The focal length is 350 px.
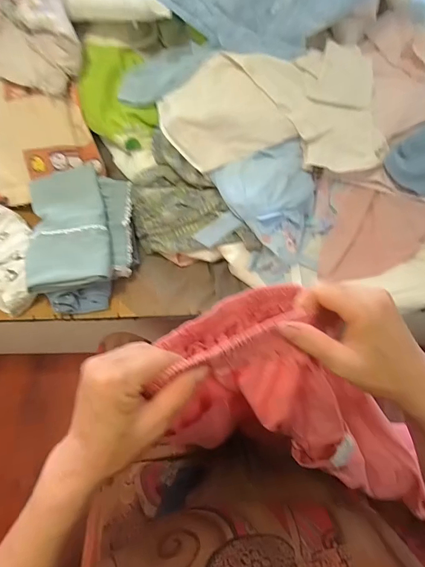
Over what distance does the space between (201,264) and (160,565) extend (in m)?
0.548

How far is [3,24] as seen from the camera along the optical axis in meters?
0.680

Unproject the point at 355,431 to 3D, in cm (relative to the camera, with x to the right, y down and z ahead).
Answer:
(18.1, 18.7, 43.9)

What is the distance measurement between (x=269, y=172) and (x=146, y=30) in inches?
15.49

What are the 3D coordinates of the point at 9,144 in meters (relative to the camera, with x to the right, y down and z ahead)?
(-0.439, -0.301, 0.750)

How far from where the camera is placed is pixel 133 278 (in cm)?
73.5

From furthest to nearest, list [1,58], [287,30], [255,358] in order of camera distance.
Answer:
[1,58] → [287,30] → [255,358]

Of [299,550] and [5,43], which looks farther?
[5,43]

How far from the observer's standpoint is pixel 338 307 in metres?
0.265

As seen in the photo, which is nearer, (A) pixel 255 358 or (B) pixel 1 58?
(A) pixel 255 358

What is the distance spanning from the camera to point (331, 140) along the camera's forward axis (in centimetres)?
67.5

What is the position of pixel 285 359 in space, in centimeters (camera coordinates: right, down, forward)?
(6.2, 6.5, 29.4)

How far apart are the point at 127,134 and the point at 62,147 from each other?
14.6cm

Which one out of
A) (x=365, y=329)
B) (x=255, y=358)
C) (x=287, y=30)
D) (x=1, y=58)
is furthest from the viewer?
(x=1, y=58)

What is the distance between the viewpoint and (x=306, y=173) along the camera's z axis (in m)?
0.690

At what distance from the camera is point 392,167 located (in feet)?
2.262

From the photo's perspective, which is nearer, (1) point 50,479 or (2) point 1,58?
(1) point 50,479

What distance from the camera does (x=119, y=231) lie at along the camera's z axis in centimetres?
72.1

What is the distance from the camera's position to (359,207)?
70.7 cm

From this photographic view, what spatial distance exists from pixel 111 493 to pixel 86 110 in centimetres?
69.2

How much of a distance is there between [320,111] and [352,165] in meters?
0.122

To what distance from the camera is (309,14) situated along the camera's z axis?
620 millimetres

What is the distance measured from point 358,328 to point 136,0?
0.696 metres
